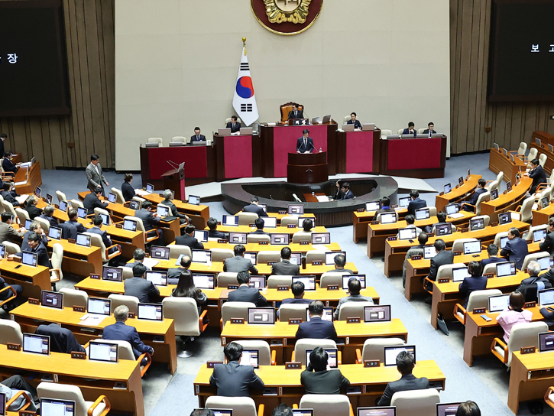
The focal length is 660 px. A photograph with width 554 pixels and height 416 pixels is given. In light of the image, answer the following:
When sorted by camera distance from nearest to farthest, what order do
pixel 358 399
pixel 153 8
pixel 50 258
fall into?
pixel 358 399 < pixel 50 258 < pixel 153 8

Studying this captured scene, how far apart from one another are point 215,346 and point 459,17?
1519 centimetres

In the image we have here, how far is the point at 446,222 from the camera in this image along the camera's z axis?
477 inches

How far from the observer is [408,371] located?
19.4ft

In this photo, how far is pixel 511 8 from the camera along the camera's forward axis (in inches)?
783

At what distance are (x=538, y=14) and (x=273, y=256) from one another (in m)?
14.4

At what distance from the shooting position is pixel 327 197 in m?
15.4

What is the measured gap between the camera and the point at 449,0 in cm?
1975

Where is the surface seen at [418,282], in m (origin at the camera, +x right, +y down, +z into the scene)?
(2.17, 1.14, 10.11)

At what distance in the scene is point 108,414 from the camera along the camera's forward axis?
282 inches

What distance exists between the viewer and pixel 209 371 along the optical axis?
261 inches

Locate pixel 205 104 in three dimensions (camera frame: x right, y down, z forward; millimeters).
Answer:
(-2123, -3067, 19480)

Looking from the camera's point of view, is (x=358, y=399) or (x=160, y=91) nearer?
(x=358, y=399)

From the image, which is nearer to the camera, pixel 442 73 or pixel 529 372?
pixel 529 372

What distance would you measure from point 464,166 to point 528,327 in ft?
44.7

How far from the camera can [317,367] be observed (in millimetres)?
6168

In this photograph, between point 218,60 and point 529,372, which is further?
point 218,60

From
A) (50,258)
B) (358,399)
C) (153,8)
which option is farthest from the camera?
(153,8)

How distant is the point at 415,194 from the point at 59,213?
7129 mm

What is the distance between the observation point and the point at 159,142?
17.7 meters

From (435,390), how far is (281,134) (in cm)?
1262

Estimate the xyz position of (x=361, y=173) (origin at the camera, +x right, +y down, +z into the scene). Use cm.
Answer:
(241, -99, 1866)

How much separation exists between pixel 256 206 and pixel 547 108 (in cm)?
1249
